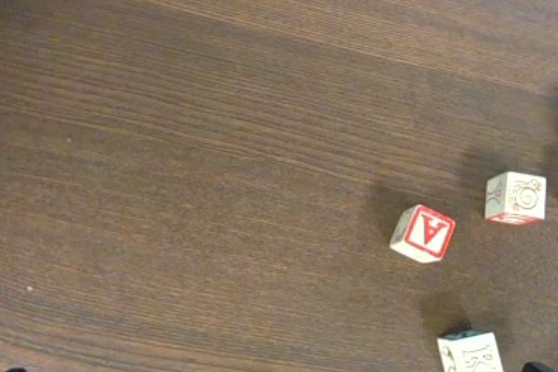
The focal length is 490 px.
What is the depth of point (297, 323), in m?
0.347
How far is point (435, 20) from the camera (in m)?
0.401
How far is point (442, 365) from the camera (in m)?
0.352
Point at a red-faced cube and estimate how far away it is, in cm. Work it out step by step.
Location: (423, 229)
Edge pixels: (413, 257), (432, 212)
Span in pixels = √((432 - 413)² + (257 - 212)²) = 49 px
Physical span ≈ 3.5 cm
Distance from the camera = focal length × physical span / span in pixels = 490 × 3.5 / 49 = 35.0 cm
